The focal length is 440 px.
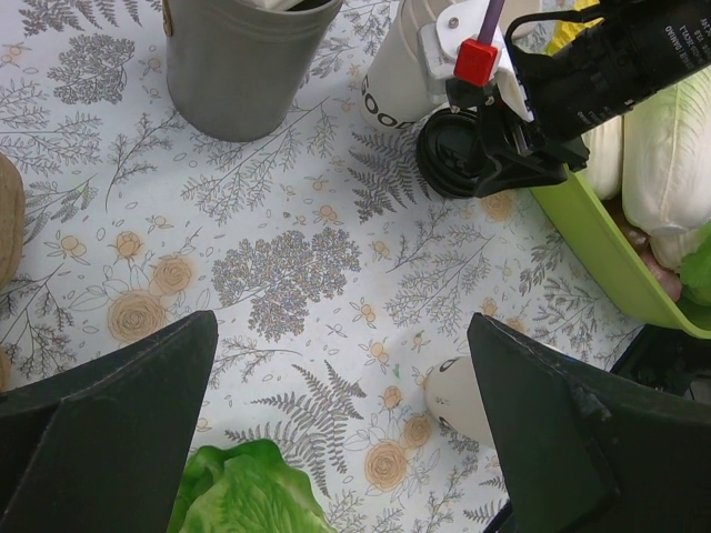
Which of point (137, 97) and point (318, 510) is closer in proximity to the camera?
point (318, 510)

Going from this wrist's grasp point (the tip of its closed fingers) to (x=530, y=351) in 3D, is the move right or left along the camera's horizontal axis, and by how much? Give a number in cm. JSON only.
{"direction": "right", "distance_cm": 4.6}

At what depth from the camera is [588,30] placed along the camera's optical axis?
0.26 m

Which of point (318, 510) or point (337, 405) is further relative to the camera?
point (337, 405)

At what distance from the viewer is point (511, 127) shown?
28.7 centimetres

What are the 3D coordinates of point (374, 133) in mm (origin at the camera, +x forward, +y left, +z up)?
(428, -28, 134)

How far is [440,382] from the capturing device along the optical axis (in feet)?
1.23

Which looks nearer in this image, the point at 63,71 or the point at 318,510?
the point at 318,510

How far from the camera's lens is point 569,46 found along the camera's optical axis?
0.27 meters

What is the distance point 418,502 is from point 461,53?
352mm

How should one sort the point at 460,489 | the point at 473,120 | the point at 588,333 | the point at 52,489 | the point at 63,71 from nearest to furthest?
the point at 52,489, the point at 63,71, the point at 460,489, the point at 473,120, the point at 588,333

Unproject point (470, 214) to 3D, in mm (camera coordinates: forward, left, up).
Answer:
(454, -129, 58)

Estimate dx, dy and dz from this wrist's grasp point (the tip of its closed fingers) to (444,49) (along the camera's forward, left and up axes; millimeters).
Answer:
(91, -56, 141)

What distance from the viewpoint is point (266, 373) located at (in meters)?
0.35

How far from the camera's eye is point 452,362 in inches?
15.06

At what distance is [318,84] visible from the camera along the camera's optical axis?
41.3 cm

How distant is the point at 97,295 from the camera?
1.035 ft

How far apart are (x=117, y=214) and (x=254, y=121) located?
12.9cm

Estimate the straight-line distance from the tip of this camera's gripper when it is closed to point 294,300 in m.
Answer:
0.22

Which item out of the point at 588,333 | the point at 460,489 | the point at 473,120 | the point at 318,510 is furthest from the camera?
the point at 588,333

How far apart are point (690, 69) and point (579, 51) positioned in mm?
59

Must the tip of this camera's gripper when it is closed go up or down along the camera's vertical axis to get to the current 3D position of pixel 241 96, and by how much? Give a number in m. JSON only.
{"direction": "up", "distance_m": 0.143}

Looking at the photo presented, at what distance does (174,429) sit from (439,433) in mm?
329

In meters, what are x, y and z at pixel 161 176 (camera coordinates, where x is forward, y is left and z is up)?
(0.346, 0.148, 0.076)

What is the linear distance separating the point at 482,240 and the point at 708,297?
24.2cm

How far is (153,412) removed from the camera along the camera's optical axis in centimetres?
10.3

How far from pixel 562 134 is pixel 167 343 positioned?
11.39 inches
